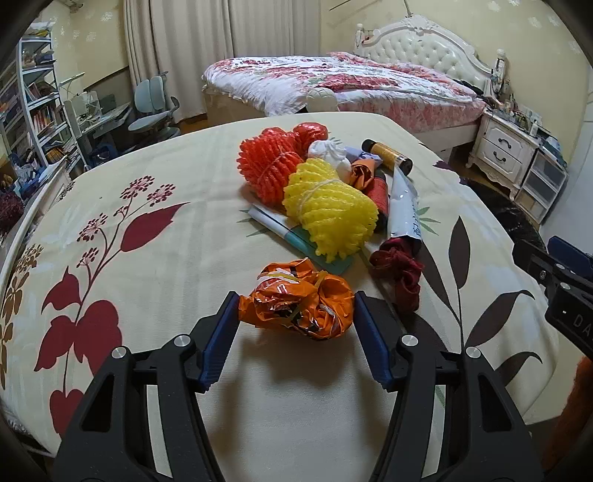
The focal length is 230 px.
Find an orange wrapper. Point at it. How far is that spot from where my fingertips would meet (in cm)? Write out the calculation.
Where the fingertips would meet: pixel (297, 299), depth ≈ 13.1 cm
Orange wrapper: pixel (297, 297), depth ≈ 9.8 cm
Forward = object depth − fingertip depth = 9.8 − 13.1 = -3.3 cm
Right of the fingertips ≈ 0.0 cm
Down from the fingertips ≈ -1.0 cm
Straight-line distance = √(forward² + right² + down²) = √((-3.3)² + 0.0² + (-1.0)²) = 3.4 cm
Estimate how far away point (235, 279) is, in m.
0.155
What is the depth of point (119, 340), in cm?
11.7
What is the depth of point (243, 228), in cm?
18.7
